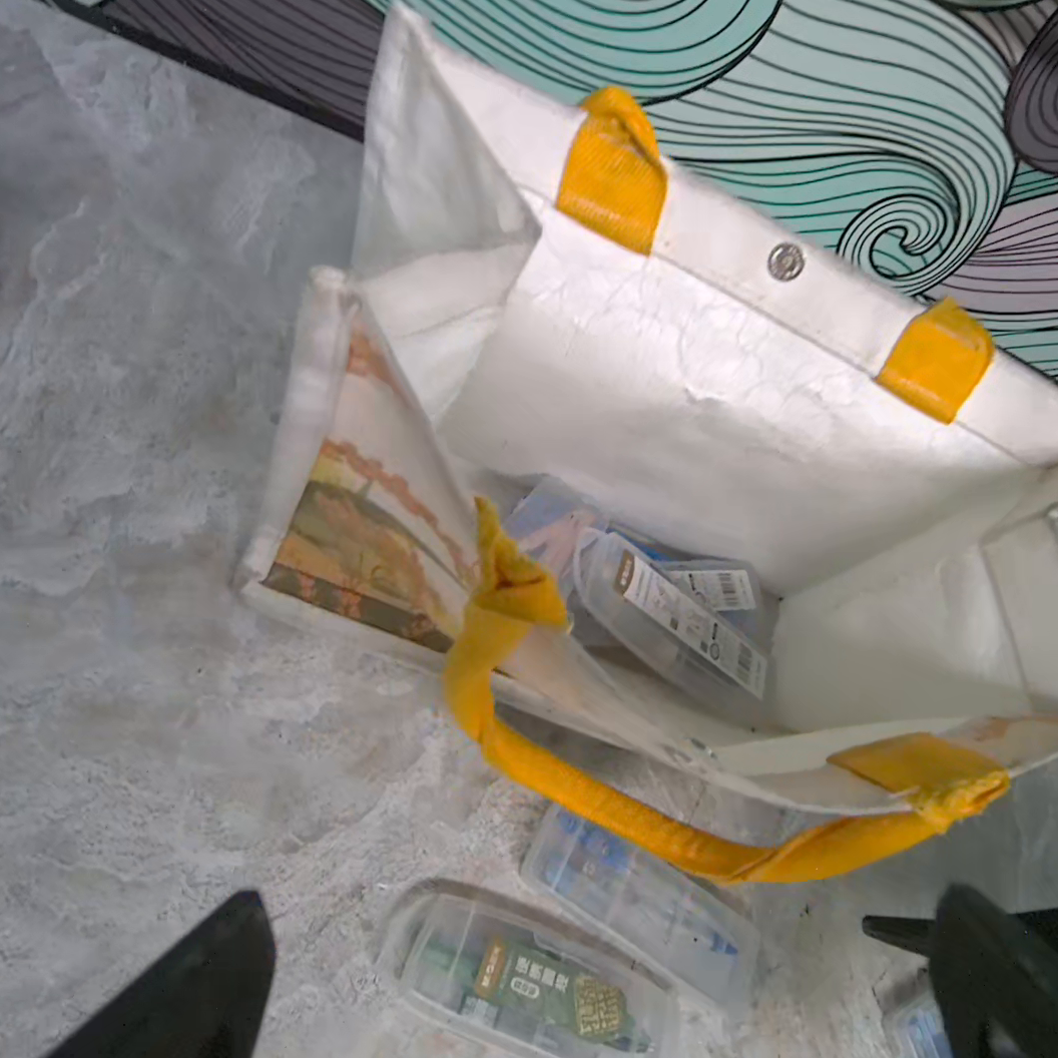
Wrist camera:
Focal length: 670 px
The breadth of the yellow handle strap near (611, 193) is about 1.5 in.
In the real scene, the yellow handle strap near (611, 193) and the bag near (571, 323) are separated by 1.9 in, point to point.
